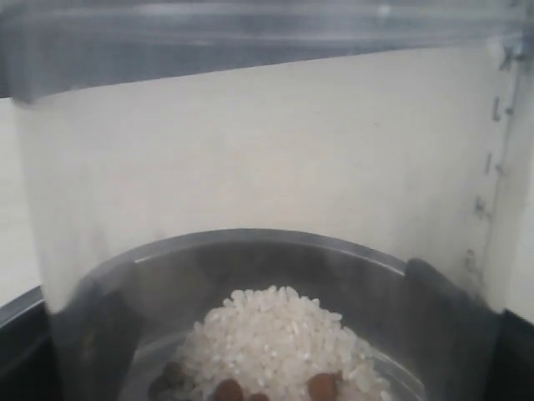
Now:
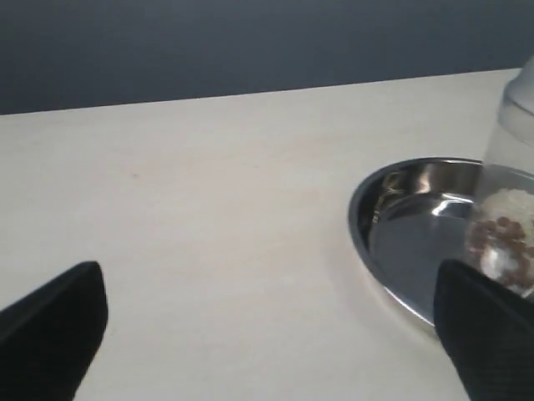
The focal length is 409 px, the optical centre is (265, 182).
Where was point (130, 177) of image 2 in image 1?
out of view
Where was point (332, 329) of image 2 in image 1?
out of view
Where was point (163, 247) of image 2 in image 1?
out of view
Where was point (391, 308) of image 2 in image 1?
out of view
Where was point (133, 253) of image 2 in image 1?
out of view
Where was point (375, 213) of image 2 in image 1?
out of view
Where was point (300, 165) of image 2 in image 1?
out of view
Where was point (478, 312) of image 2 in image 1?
on the gripper
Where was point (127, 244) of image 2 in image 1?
out of view
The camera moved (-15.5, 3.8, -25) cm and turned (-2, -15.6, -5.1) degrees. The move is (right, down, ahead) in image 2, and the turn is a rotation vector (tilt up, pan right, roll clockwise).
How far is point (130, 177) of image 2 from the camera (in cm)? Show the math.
Same point in image 1: out of view, so can't triangulate
Depth ≈ 45.7 cm
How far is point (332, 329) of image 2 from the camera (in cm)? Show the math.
Same point in image 1: out of view, so can't triangulate
Depth ≈ 30.2 cm
